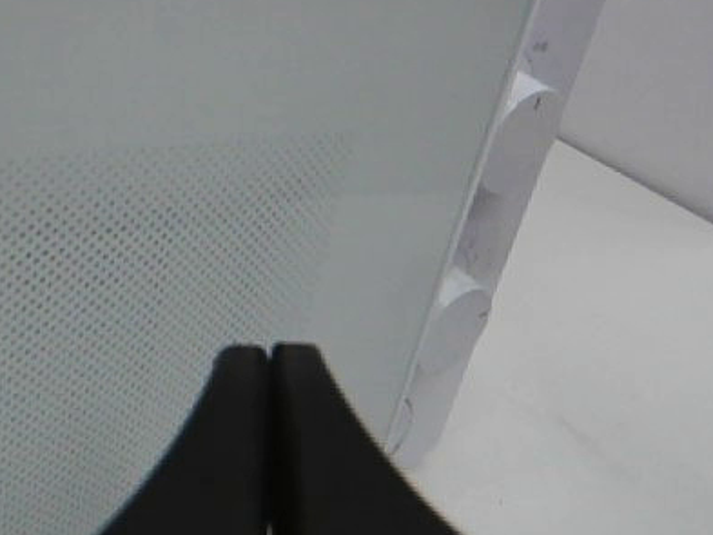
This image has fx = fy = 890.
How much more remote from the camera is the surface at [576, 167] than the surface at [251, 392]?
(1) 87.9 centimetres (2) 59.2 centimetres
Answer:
2
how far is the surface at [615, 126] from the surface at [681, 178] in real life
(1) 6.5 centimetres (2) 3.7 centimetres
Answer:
1
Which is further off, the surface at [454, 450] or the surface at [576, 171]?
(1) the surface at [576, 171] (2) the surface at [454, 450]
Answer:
1
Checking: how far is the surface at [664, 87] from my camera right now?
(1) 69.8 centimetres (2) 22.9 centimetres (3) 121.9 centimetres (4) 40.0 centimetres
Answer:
1
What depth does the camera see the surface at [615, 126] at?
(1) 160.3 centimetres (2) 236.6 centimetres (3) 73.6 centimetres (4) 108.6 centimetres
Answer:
3
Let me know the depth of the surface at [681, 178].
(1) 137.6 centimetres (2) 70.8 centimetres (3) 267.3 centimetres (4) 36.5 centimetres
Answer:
2
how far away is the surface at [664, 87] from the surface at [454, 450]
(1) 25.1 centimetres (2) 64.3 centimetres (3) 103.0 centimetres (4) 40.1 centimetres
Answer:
4
